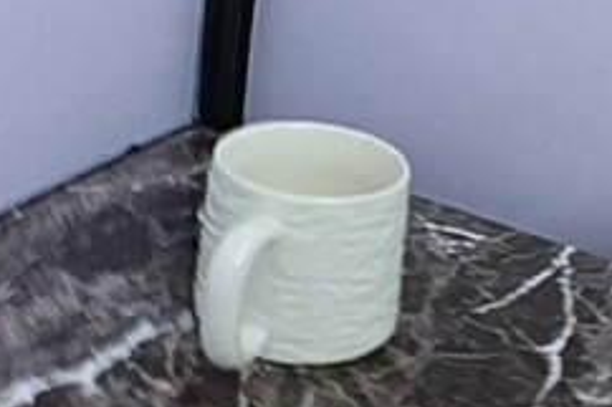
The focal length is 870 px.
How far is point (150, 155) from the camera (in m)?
0.571
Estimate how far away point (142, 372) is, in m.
0.374
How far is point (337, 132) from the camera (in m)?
0.426
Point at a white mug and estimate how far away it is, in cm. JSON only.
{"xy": [307, 208], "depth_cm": 35.6}
